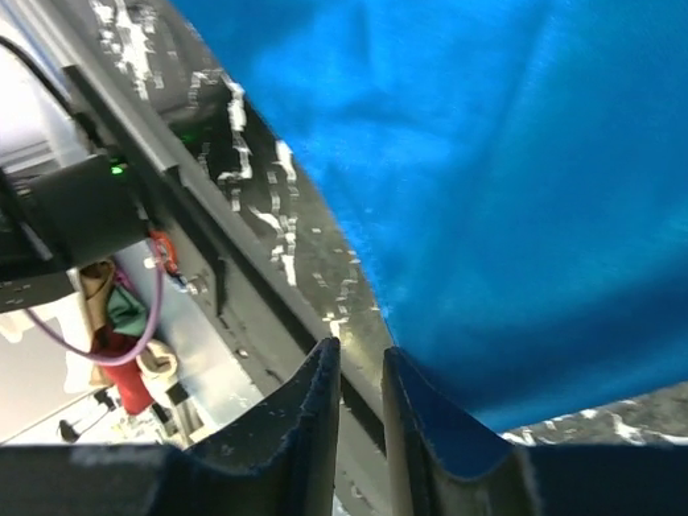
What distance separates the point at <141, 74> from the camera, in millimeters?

Maybe 278 mm.

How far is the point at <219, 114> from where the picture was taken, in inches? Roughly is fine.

It's 9 in away.

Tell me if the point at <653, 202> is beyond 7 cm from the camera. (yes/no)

yes

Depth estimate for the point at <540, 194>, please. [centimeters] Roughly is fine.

It's about 11 cm away.

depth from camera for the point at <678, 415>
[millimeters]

109 mm or so.

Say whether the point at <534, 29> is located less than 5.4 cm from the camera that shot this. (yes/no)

no

